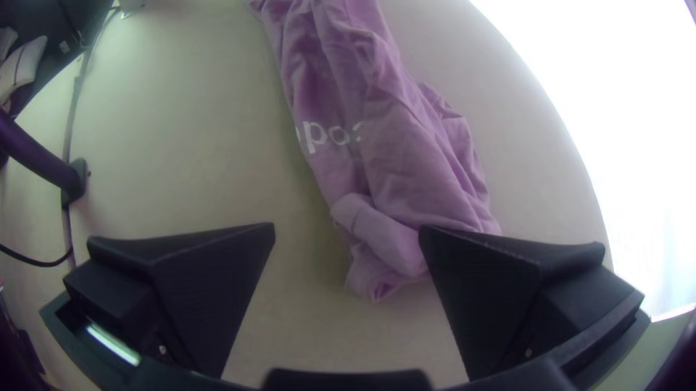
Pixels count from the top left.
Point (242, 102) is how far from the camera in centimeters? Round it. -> 22
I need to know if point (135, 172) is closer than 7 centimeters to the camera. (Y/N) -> N
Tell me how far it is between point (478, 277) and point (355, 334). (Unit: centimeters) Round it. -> 14
